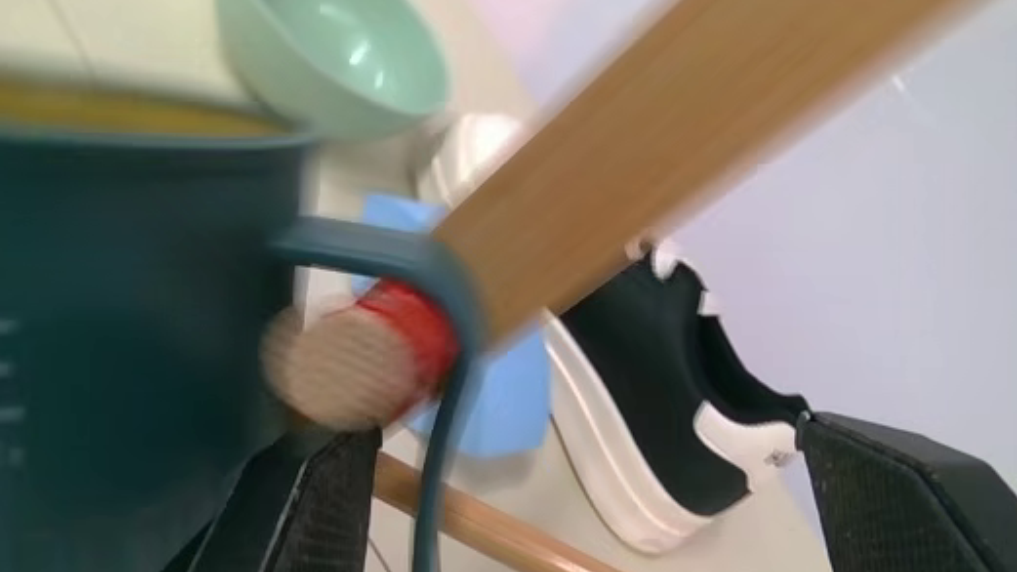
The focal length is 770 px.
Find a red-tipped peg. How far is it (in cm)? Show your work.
Position in the image: (373, 350)
Opposite edges: (274, 386), (453, 332)
Size in the image = √((453 - 274)² + (386 - 332)²) = 187 px
True size ≈ 2.2 cm
Depth = focal length × true size / size in the image = 770 × 2.2 / 187 = 9.1 cm
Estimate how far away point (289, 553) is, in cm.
6.5
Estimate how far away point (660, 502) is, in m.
0.398
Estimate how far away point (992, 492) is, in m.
0.070
